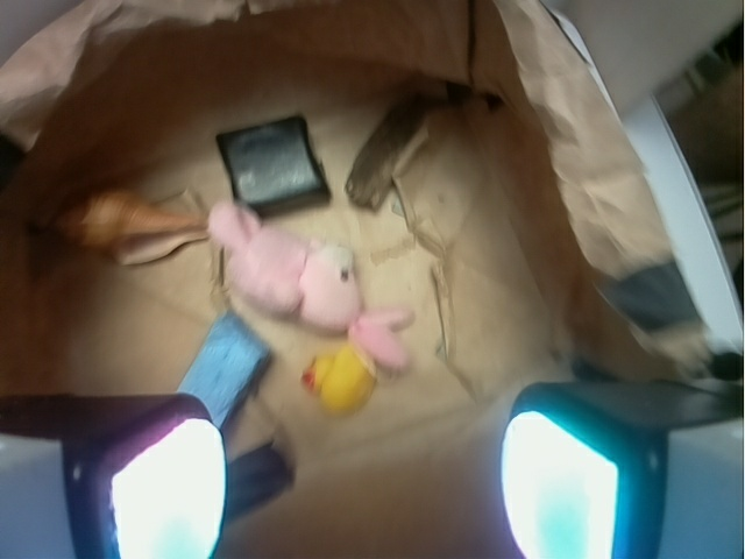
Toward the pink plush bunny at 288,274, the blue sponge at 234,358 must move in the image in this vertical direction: up.
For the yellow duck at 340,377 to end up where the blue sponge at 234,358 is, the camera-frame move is 0.048 m to the left, 0.011 m up and 0.007 m back.
